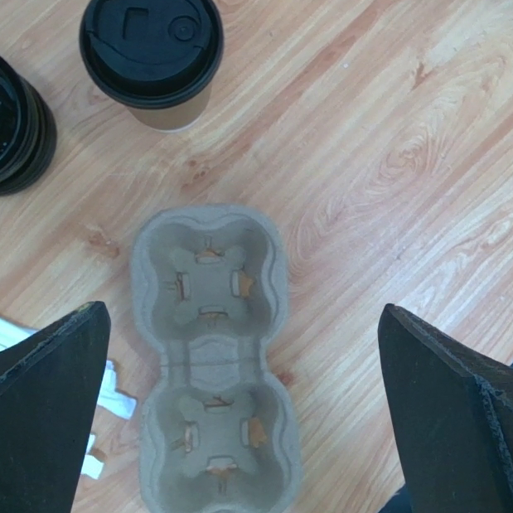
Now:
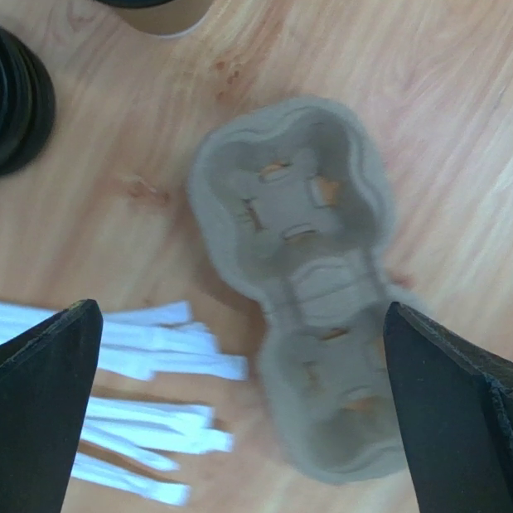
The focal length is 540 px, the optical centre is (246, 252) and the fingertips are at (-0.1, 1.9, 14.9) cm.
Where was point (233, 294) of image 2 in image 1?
[142, 344]
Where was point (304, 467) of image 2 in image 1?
[155, 511]
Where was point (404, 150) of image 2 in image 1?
[316, 271]
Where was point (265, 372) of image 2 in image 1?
[146, 417]
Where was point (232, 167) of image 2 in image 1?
[174, 244]
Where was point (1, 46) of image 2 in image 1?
[24, 102]
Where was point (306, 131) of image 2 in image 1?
[239, 233]
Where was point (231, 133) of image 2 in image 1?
[177, 216]
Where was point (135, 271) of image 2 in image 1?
[71, 302]
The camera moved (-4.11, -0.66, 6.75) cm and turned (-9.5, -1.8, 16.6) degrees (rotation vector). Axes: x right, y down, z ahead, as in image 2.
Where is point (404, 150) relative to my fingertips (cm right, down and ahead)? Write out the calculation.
Same point in image 1: (316, 271)
Lens distortion: small
Without the rotation = (316, 271) rotated by (9.5, 1.8, -16.6) degrees = (324, 158)
Parallax in x = 324 - 404 = -80 px
Pixels from centre = 324 - 246 = 78 px
Depth = (focal length · move right - pixels from centre · move ahead) / parallax = (540 · (-4.11) - 78 · 6.75) / (-80) = (-2219.4 - 526.5) / (-80) = -2745.9 / (-80) = 34.3 cm
Right of the camera = (x - centre x) · depth / focal length = (404 - 246) · 34.3 / 540 = 10.0 cm
Down from the camera = (y - centre y) · depth / focal length = (150 - 252) · 34.3 / 540 = -6.5 cm
Offset = (right, down, depth) - fingertips = (10.0, -6.5, 34.3) - (-0.1, 1.9, 14.9) = (10.1, -8.4, 19.4) cm
Between the fingers? no
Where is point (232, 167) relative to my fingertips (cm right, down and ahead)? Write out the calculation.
Same point in image 1: (174, 244)
Lens distortion: small
Without the rotation = (174, 244) rotated by (9.5, 1.8, -16.6) degrees = (178, 174)
Parallax in x = 178 - 232 = -54 px
Pixels from centre = 178 - 246 = -68 px
Depth = (focal length · move right - pixels from centre · move ahead) / parallax = (540 · (-4.11) - (-68) · 6.75) / (-54) = (-2219.4 - (-459)) / (-54) = -1760.4 / (-54) = 32.6 cm
Right of the camera = (x - centre x) · depth / focal length = (232 - 246) · 32.6 / 540 = -0.8 cm
Down from the camera = (y - centre y) · depth / focal length = (167 - 252) · 32.6 / 540 = -5.1 cm
Offset = (right, down, depth) - fingertips = (-0.8, -5.1, 32.6) - (-0.1, 1.9, 14.9) = (-0.7, -7.0, 17.7) cm
Between the fingers? no
